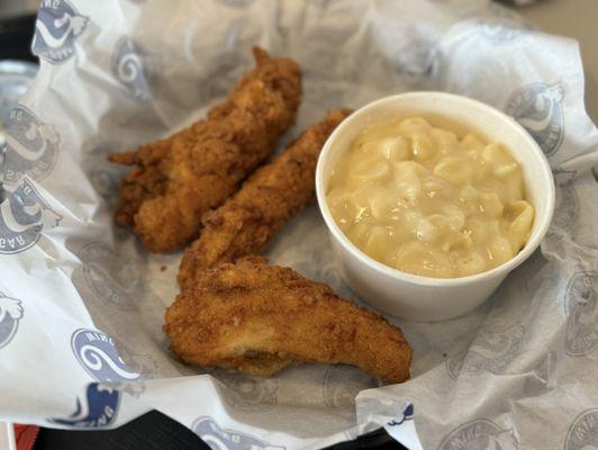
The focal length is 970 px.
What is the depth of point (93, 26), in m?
0.441
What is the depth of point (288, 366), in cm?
39.6
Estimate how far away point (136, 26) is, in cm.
45.9
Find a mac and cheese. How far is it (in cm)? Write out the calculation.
Position in the image: (431, 200)
Endpoints: (332, 173), (532, 223)
Apparent span = √((532 − 332)² + (223 − 173)²) = 206 px
Physical span ≈ 8.3 cm
Depth = focal length × physical span / apparent span = 970 × 8.3 / 206 = 39.1 cm
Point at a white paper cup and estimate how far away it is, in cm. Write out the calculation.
Position in the image: (426, 288)
Endpoints: (392, 315), (478, 101)
Apparent span = √((478 − 392)² + (315 − 101)²) = 231 px
Physical span ≈ 9.5 cm
Depth = focal length × physical span / apparent span = 970 × 9.5 / 231 = 39.9 cm
